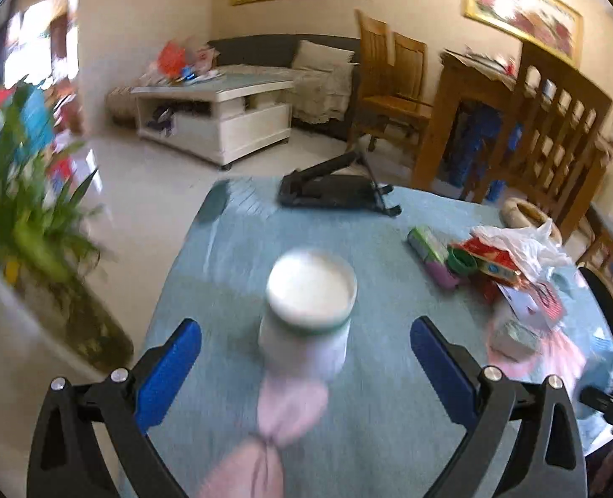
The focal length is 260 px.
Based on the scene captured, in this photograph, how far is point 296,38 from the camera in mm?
1989

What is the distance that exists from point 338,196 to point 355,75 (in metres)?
1.594

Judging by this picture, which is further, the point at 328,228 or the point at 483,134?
the point at 483,134

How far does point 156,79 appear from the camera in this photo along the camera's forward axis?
4.191 feet

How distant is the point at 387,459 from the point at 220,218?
0.285 meters

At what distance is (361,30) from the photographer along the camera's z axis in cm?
91.8

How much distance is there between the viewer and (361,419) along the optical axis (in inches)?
5.90

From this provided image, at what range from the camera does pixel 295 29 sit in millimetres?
2064

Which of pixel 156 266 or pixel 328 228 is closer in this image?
pixel 328 228

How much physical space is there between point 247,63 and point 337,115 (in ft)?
5.158

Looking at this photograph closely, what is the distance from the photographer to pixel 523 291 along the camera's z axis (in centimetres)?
19.5

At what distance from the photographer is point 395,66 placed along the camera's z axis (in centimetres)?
153.1

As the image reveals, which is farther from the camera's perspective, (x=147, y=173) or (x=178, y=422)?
(x=147, y=173)

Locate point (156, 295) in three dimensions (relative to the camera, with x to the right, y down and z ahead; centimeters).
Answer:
(-49.2, 15.3, 73.7)

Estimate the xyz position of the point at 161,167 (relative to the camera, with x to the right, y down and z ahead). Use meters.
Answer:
(-0.884, -0.494, 1.342)

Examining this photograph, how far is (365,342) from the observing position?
0.196 metres

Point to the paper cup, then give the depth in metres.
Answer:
[309, 315], 0.131 metres

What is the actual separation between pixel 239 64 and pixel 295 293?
3.168m
